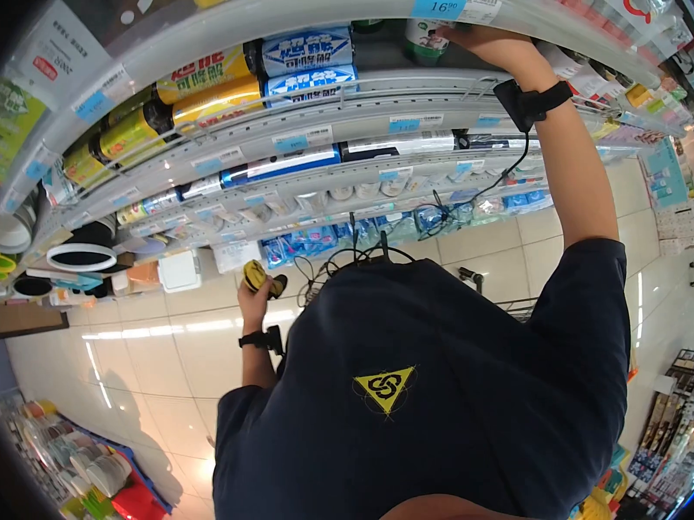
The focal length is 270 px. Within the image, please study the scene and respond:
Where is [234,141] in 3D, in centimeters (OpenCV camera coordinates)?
(-15.7, -16.0, 31.6)

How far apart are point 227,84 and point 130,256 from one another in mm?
1037

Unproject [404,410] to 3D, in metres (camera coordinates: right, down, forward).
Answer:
(0.045, 0.127, 0.194)

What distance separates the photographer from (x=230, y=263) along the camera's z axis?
1.12 meters

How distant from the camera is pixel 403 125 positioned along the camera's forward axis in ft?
1.08

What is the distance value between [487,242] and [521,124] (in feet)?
4.50

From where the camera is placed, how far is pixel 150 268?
1.04m

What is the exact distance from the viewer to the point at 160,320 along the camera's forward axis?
1555 millimetres

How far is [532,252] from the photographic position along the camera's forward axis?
1.55 meters

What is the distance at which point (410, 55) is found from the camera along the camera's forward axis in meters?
0.31

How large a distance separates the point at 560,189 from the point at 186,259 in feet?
4.15

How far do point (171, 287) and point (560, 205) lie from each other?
1.39 metres

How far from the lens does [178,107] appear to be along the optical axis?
0.26 meters

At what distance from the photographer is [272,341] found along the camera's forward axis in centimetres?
57.1

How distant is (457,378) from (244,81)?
0.40 m

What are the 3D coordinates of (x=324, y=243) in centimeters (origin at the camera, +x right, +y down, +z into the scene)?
(-10.7, -7.5, 124.3)

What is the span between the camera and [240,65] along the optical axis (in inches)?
9.05
